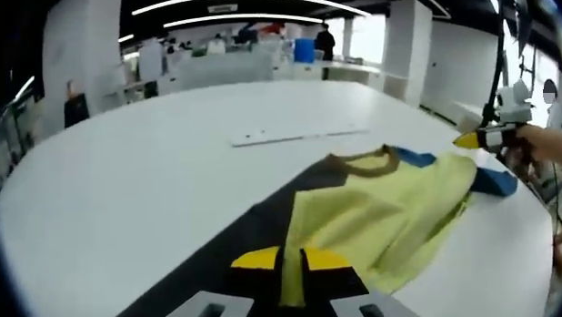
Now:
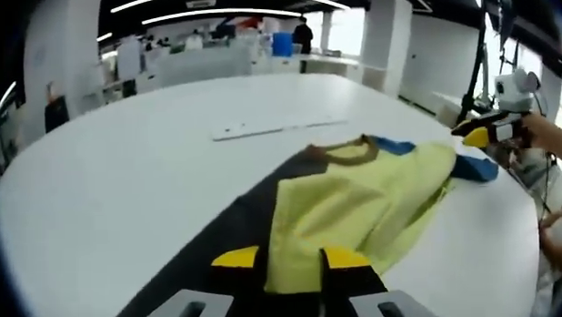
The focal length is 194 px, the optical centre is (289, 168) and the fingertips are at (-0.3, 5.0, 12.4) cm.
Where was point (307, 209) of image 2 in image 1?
[323, 222]
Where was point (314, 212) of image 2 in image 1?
[330, 226]
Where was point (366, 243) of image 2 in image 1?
[382, 260]
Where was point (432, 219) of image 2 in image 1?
[450, 234]
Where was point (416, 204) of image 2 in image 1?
[435, 219]
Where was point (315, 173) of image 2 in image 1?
[333, 185]
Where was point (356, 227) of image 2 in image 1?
[373, 243]
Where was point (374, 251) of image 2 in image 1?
[389, 268]
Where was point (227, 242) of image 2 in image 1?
[240, 251]
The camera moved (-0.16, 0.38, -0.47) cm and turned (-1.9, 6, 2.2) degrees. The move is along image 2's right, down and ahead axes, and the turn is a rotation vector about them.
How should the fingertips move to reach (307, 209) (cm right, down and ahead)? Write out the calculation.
Match in image 1: (323, 222)
Lens distortion: small
Without the rotation = (323, 222) rotated by (1.9, -6, -2.2) degrees = (304, 214)
Parallax in y = 214 - 209 = 5 px, too small to triangulate
Estimated depth ≈ 15.5 cm
Right of the camera = (x - centre x) × depth / focal length = (307 - 289) × 15.5 / 194 = 1.4 cm
Down from the camera = (y - centre y) × depth / focal length = (209 - 168) × 15.5 / 194 = 3.3 cm
From the fingertips = (right, down, depth) - fingertips = (1.4, 3.3, 15.5) - (-0.3, 5.0, 12.4) = (1.7, -1.7, 3.1) cm
Between the fingers? no
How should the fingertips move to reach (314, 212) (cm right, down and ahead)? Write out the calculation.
Match in image 1: (330, 226)
Lens distortion: small
Without the rotation = (330, 226) rotated by (1.9, -6, -2.2) degrees = (311, 217)
Parallax in y = 217 - 212 = 5 px, too small to triangulate
Estimated depth ≈ 15.4 cm
Right of the camera = (x - centre x) × depth / focal length = (314 - 289) × 15.4 / 194 = 2.0 cm
Down from the camera = (y - centre y) × depth / focal length = (212 - 168) × 15.4 / 194 = 3.5 cm
From the fingertips = (right, down, depth) - fingertips = (2.0, 3.5, 15.4) - (-0.3, 5.0, 12.4) = (2.3, -1.5, 3.0) cm
Between the fingers? no
